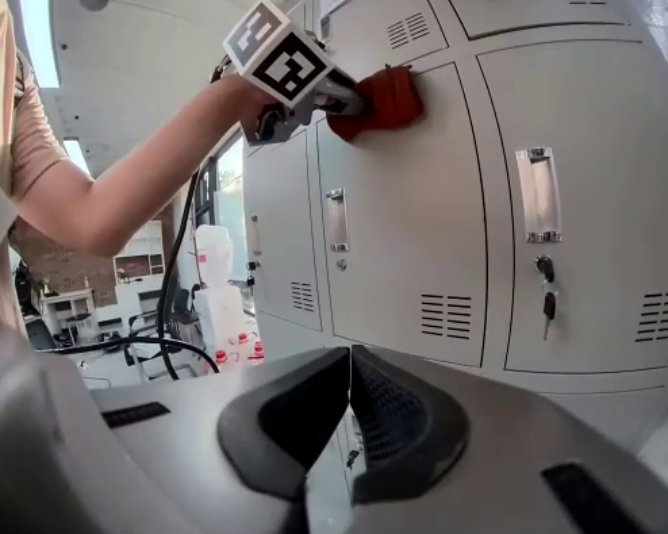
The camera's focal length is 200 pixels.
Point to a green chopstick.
Green chopstick not visible.
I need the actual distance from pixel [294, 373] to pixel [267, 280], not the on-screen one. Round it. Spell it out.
Forty-six centimetres.
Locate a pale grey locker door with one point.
[418, 222]
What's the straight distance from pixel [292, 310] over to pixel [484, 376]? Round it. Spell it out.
Thirty-nine centimetres.
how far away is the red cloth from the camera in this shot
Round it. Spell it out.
Twenty-one centimetres.
